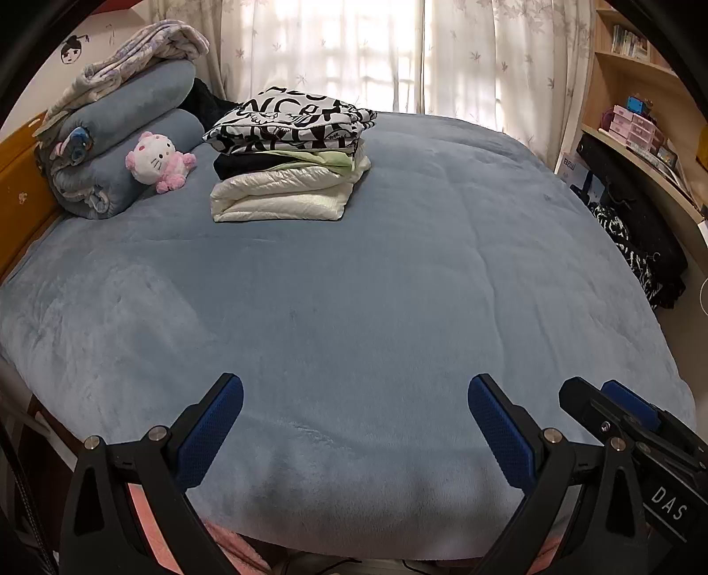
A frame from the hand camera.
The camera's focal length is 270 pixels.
Query: Find the plush kitten. Give the pixel, then the depth in millimeters. (Use 'skip' if it's out of view.)
Result: [157, 162], 537 mm
Query: Please compute the straight-line distance between the surface at [533, 379] and the blue blanket at pixel [354, 287]. (Unit: millimeters)
(Use 'skip' if it's out of view.)
Result: Best guess: 268 mm.
Query: Estimate the distance that separates the surface at [476, 173] and the surface at [282, 78]. (Unit: millimeters)
Result: Approximately 1105 mm.
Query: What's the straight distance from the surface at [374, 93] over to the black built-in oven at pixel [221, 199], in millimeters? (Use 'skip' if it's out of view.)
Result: skip
Query: Estimate how far from the lens the surface at [324, 535] is. (Unit: millimeters)
Result: Roughly 172 mm.
